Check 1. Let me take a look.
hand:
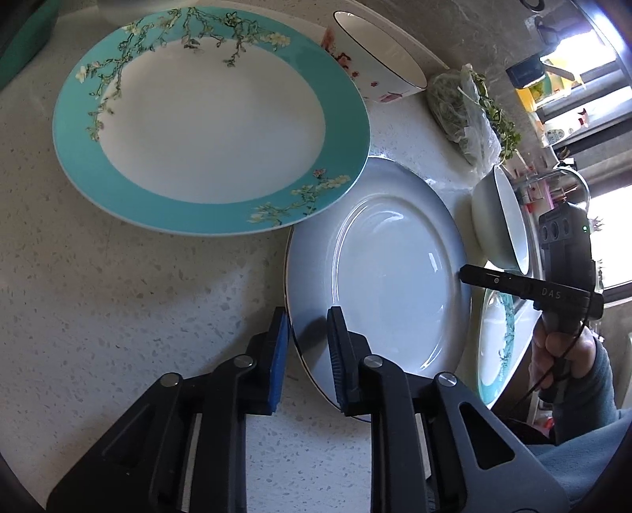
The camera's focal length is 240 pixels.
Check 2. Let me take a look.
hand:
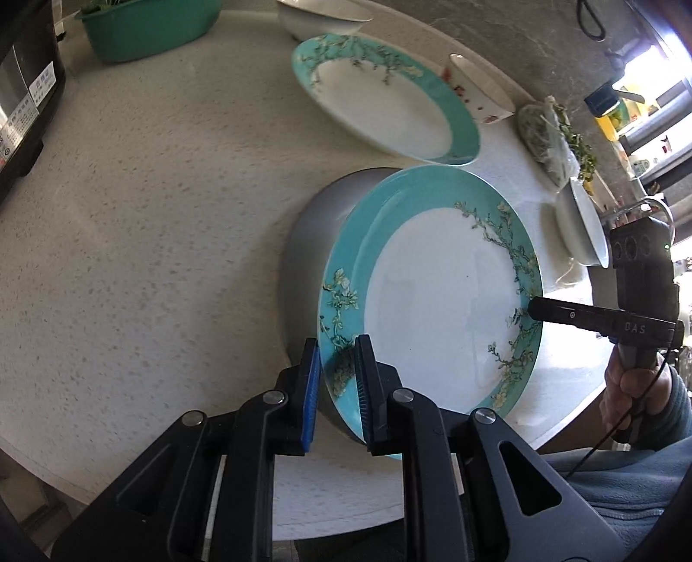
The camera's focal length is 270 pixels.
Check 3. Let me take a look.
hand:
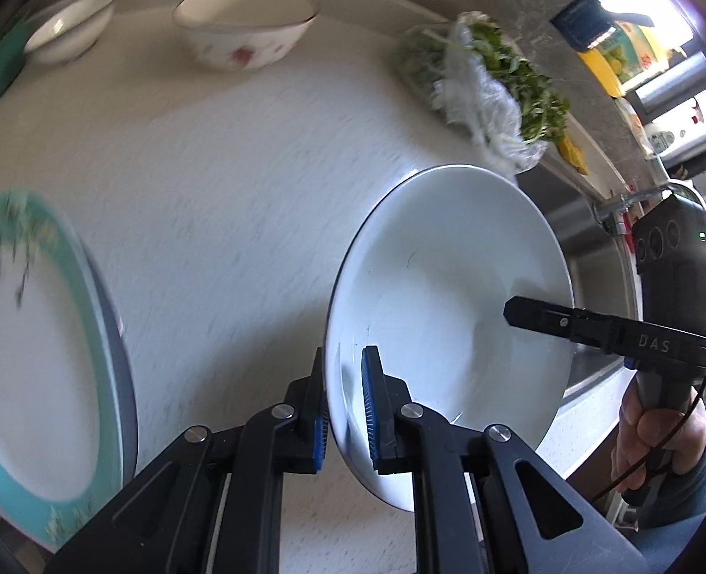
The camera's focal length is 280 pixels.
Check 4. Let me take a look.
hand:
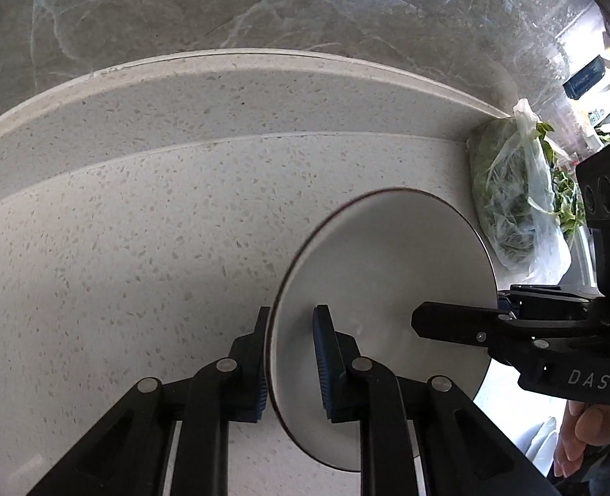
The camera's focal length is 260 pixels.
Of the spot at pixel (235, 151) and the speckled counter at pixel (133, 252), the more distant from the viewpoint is the spot at pixel (235, 151).
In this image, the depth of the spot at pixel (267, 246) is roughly 13.9 cm.
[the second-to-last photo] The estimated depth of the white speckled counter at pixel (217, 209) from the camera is 16.2 cm.
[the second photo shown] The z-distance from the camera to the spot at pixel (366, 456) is 14.9 cm.
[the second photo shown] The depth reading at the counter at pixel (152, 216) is 13.6 cm.
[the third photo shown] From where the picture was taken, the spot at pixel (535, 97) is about 21.7 cm away.
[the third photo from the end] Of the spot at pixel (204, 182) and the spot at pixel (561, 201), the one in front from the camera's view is the spot at pixel (204, 182).
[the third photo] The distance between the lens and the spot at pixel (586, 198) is 49.3 cm.
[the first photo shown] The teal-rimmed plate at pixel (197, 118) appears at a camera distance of 13.5 cm.
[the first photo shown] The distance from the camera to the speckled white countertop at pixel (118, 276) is 10.7 cm.
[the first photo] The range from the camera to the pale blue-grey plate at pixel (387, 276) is 18.2 cm.
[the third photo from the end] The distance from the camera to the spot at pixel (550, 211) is 33.5 cm.
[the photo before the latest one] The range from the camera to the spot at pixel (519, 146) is 24.0 cm.
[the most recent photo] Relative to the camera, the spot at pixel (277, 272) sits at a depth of 13.7 cm.
